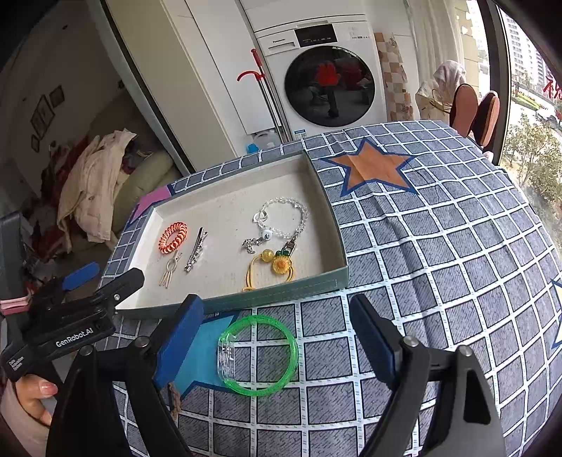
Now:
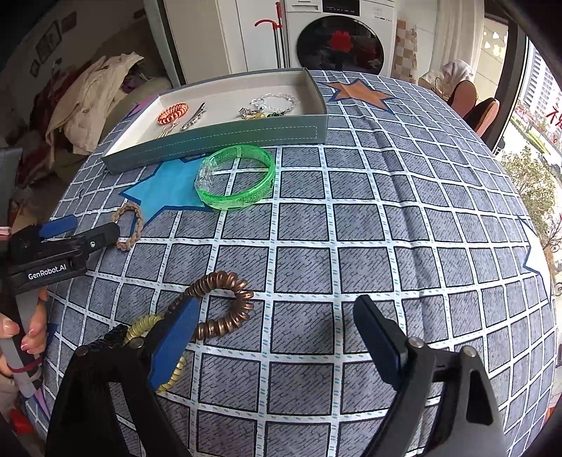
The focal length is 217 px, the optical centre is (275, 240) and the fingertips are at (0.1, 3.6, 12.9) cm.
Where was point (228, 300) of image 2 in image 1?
out of view
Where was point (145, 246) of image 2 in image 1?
[188, 419]
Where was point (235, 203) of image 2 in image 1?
[263, 394]
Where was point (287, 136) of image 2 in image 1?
[305, 293]
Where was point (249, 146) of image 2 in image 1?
[263, 314]
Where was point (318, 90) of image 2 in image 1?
[329, 197]
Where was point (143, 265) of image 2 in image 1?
[191, 436]
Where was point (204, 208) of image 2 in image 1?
[234, 392]
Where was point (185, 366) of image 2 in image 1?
out of view
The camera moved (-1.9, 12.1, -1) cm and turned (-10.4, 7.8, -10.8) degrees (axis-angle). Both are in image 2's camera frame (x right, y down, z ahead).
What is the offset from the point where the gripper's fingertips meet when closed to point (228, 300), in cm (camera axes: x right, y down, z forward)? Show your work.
Match in image 1: out of view, so can't triangulate
Depth by eye ~ 13.7 cm
Right of the camera ~ -3.1 cm
Down from the camera ~ 4.0 cm
Offset = (right, down, depth) - fingertips = (-3.1, 4.0, 13.7) - (0.1, 3.6, 12.9) = (-3.2, 0.4, 0.8) cm
Would the fingertips close on that exact spot? maybe
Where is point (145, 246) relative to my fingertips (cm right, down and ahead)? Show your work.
Match in image 1: (188, 419)
Lens distortion: too large to triangulate
Depth by eye ~ 16.6 cm
Right of the camera ~ -11.4 cm
Down from the camera ~ 0.5 cm
Offset = (right, down, depth) - fingertips = (-11.4, 0.5, 16.6) - (0.1, 3.6, 12.9) = (-11.5, -3.1, 3.7) cm
Would the fingertips close on that exact spot? no
